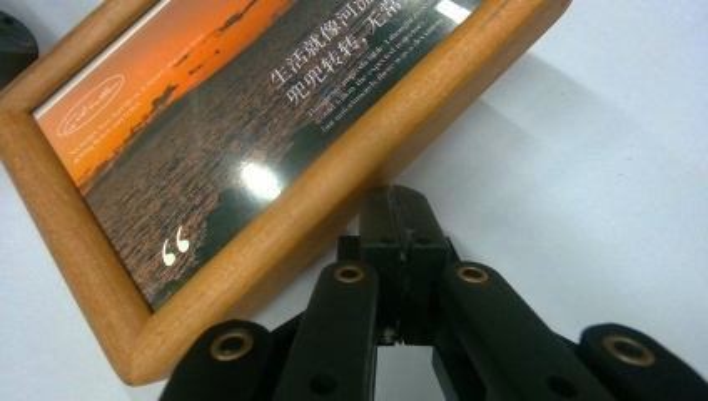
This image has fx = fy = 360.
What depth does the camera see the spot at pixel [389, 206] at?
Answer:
about 9.1 centimetres
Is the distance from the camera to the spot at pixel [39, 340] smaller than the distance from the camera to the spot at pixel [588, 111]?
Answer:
yes
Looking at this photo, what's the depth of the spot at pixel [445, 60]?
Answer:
about 9.6 centimetres
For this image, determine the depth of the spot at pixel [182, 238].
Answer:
about 10.1 centimetres
